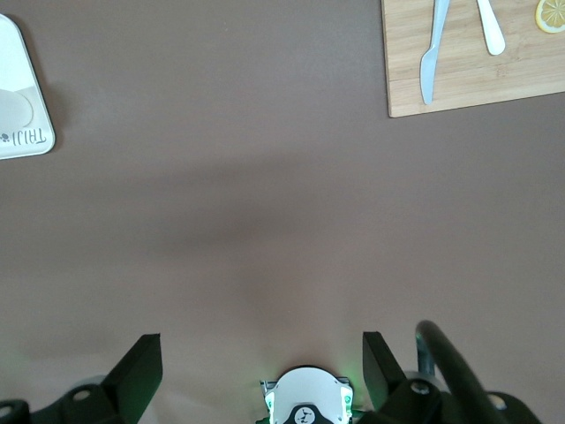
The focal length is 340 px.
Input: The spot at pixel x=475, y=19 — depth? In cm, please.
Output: 49.8 cm.
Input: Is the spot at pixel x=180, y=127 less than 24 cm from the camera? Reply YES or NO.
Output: NO.
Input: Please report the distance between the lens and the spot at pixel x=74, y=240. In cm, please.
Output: 65.4 cm.
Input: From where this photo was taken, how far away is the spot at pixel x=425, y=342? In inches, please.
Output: 4.7 in.
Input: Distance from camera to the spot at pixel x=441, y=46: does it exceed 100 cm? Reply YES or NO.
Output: NO.
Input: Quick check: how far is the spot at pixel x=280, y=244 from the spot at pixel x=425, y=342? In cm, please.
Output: 51.7 cm.
